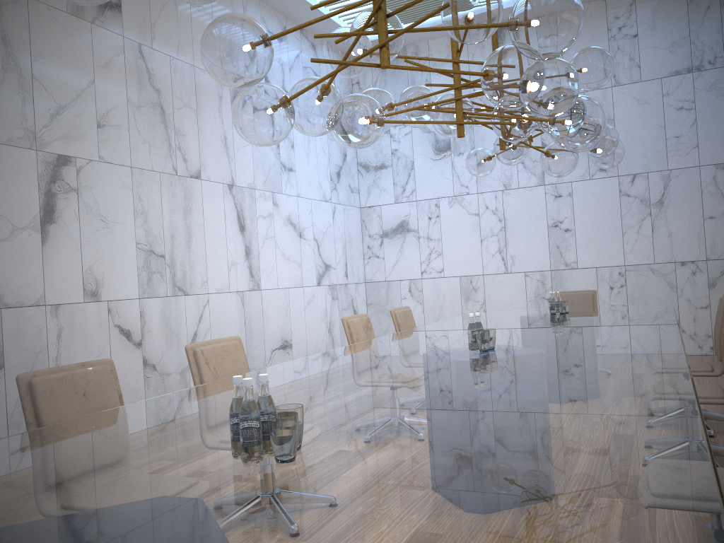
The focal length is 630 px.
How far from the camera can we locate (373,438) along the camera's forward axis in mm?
1755

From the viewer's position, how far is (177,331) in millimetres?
6354

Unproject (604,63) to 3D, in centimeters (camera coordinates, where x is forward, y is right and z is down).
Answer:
(403, 156, -134)

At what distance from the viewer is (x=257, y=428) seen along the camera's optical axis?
1567 millimetres

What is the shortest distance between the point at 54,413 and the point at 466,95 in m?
2.58

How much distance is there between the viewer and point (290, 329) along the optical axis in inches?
325

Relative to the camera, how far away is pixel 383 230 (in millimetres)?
10277

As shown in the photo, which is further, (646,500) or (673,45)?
(673,45)

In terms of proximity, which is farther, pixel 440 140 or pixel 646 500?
pixel 440 140

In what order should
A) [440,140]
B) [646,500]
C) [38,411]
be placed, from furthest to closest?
[440,140] > [38,411] > [646,500]

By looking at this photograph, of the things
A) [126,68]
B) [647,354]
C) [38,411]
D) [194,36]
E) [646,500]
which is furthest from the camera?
[194,36]

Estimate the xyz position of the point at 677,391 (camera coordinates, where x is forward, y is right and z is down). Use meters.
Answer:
(2.11, 1.06, 0.40)

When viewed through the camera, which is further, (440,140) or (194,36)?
(440,140)

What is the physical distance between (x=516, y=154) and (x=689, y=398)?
324 centimetres

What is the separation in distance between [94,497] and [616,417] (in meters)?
1.39

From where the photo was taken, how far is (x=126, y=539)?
114cm

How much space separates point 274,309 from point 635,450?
6.72 metres

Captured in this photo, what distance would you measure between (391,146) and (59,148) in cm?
589

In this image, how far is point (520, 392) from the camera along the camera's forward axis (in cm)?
227

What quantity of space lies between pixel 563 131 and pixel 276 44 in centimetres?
617

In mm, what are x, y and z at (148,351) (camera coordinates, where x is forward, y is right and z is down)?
(5993, -2037, 760)

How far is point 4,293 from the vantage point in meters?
4.72

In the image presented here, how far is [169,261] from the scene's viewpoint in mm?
6321
